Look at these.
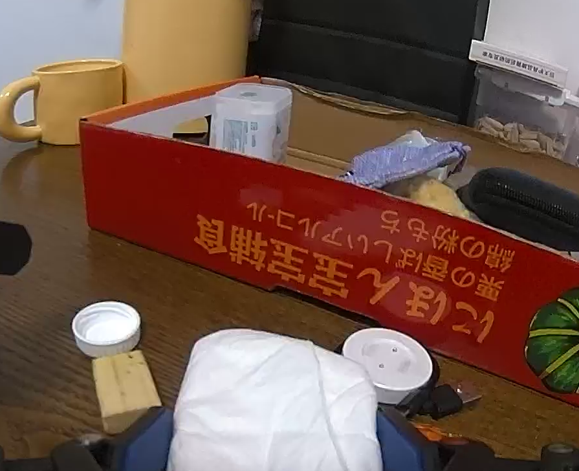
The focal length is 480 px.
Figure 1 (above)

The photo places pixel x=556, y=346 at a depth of 18.9cm.
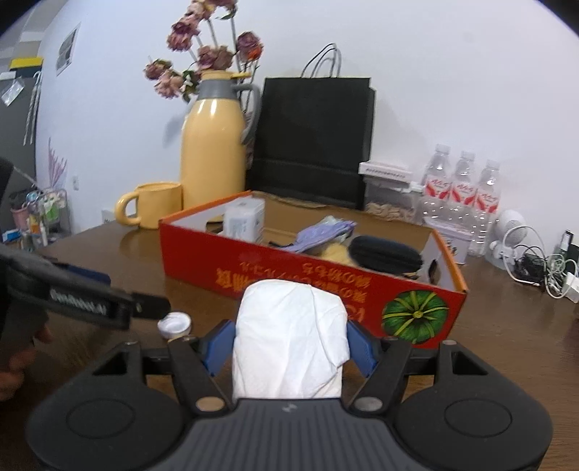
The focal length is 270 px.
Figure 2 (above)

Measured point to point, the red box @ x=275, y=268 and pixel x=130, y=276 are 20.1cm apart.
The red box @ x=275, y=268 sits 24.8cm from the camera.
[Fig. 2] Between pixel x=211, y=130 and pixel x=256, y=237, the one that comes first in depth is pixel x=256, y=237.
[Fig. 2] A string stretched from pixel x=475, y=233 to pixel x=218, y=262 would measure 54.7cm.
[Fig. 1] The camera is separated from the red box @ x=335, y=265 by 22.3cm.
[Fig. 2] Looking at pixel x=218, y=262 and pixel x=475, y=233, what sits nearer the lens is pixel x=218, y=262.
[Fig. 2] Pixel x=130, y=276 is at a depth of 30.4cm.
